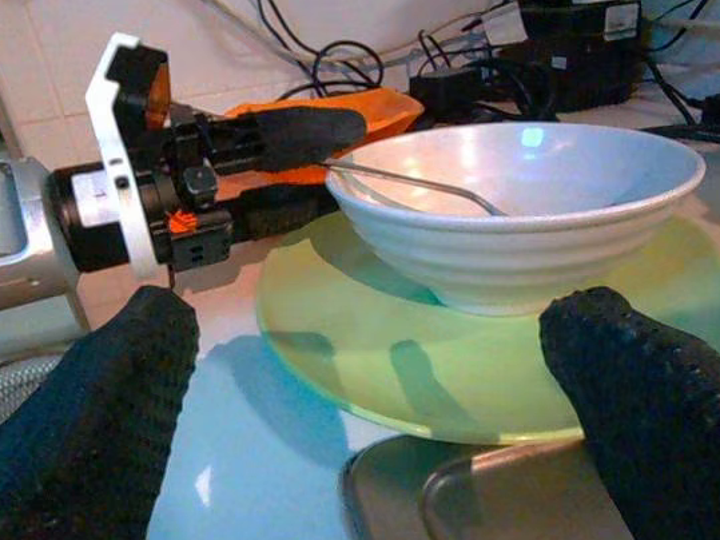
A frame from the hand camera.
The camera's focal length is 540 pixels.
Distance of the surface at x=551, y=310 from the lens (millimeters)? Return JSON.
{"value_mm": 103}
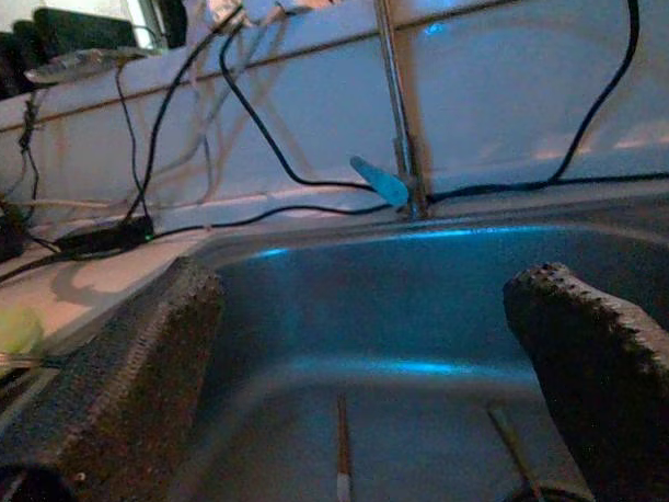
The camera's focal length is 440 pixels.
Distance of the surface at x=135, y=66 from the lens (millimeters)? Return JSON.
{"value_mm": 566}
